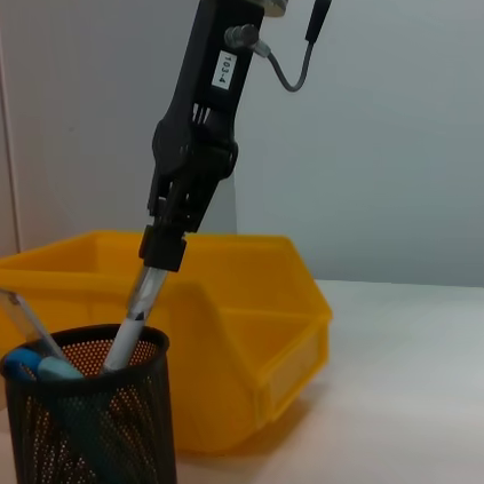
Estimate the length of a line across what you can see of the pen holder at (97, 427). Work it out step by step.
Real size ≈ 7.5 cm
Opposite edges: (8, 411), (169, 402)
Apparent size = √((169 - 8)² + (411 - 402)²) = 161 px
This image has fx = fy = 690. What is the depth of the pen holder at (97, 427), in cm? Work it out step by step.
Distance = focal length × real size / apparent size = 690 × 7.5 / 161 = 32.1 cm
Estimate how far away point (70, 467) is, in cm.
32.7
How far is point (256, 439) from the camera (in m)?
0.476
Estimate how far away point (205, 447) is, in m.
0.451
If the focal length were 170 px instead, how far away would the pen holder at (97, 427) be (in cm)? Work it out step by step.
Distance = focal length × real size / apparent size = 170 × 7.5 / 161 = 7.9 cm
